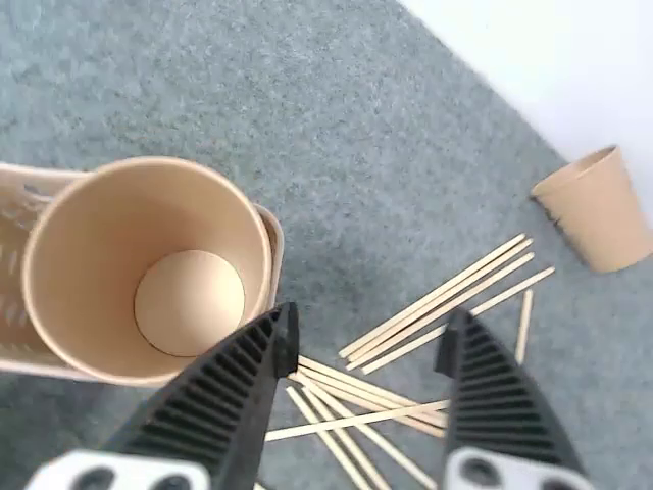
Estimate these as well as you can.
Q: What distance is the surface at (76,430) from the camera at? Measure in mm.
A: 302 millimeters
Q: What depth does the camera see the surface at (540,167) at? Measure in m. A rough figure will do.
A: 0.43 meters
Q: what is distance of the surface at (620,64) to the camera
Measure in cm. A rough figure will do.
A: 36 centimeters
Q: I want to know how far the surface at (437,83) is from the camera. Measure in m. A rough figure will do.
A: 0.44 meters
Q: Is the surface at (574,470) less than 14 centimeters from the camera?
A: Yep
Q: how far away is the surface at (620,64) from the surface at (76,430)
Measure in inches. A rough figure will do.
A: 19 inches
